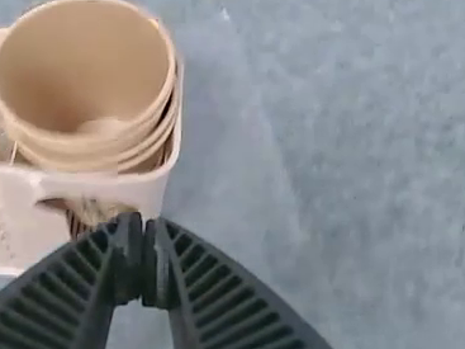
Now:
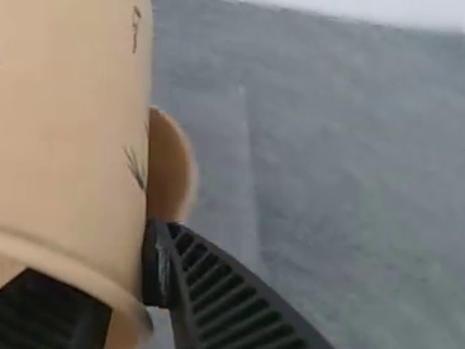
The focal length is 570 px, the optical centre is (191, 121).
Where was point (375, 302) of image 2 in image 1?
[408, 177]
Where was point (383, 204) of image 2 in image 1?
[394, 87]
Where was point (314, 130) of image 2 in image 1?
[310, 35]
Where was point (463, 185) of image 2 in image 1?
out of view
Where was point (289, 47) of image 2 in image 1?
out of view
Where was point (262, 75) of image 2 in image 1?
out of view
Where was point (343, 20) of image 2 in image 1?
out of view
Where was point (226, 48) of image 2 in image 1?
out of view
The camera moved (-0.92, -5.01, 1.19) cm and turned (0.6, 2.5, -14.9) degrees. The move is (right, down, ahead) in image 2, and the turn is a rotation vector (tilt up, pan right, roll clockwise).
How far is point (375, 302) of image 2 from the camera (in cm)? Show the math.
Match in image 1: (408, 177)
Lens distortion: small
Corrected for the turn = (408, 177) rotated by (-0.6, -2.5, 14.9) degrees = (359, 232)
Parallax in y = 232 − 302 = -70 px
Pixels from centre = 232 − 121 = 111 px
Depth = (focal length × move down − pixels from centre × move ahead) / parallax = (570 × (-5.01) − 111 × 1.19) / (-70) = (-2855.7 − 132.09) / (-70) = -2987.79 / (-70) = 42.7 cm
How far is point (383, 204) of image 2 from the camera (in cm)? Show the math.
Match in image 1: (394, 87)
Lens distortion: small
Corrected for the turn = (394, 87) rotated by (-0.6, -2.5, 14.9) degrees = (368, 143)
Parallax in y = 143 − 204 = -61 px
Pixels from centre = 143 − 121 = 22 px
Depth = (focal length × move down − pixels from centre × move ahead) / parallax = (570 × (-5.01) − 22 × 1.19) / (-61) = (-2855.7 − 26.18) / (-61) = -2881.88 / (-61) = 47.2 cm
